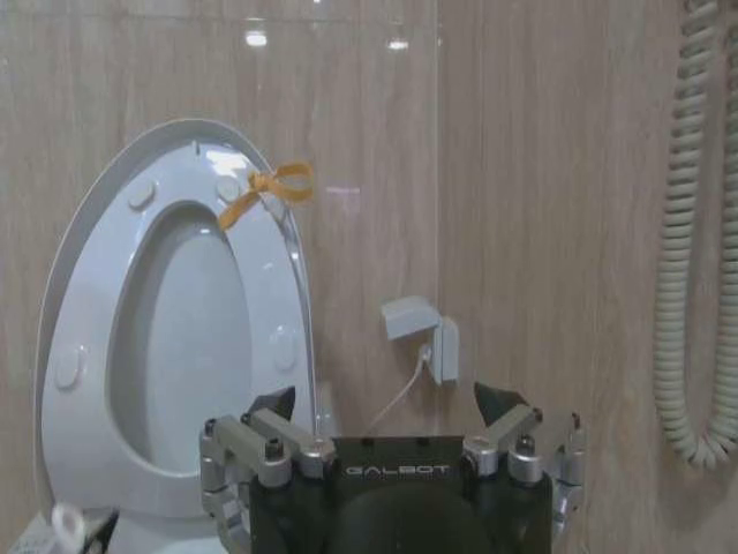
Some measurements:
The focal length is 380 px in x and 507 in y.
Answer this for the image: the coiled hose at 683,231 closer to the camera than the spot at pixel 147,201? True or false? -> True.
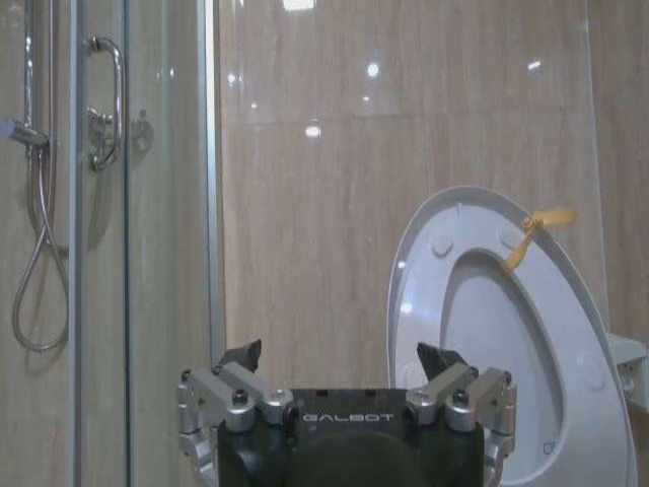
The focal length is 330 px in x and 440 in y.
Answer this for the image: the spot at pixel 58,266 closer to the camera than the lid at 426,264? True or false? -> False.
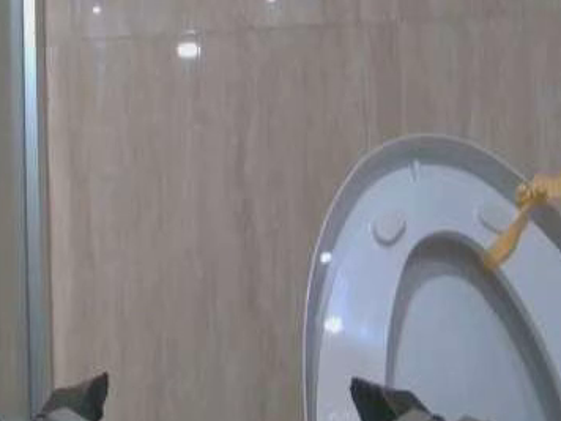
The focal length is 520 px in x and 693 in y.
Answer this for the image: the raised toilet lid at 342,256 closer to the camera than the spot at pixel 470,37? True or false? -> True.
